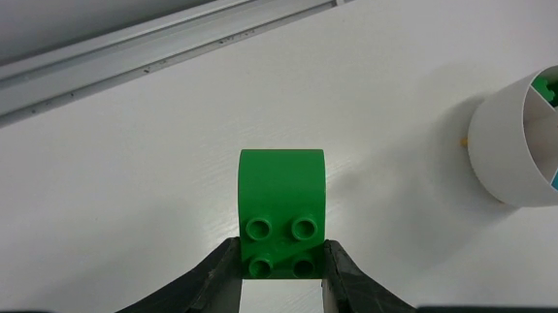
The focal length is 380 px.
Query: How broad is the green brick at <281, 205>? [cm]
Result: 3.0 cm.
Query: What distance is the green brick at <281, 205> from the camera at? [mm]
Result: 132 mm.
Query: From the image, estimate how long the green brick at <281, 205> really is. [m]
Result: 0.048 m.
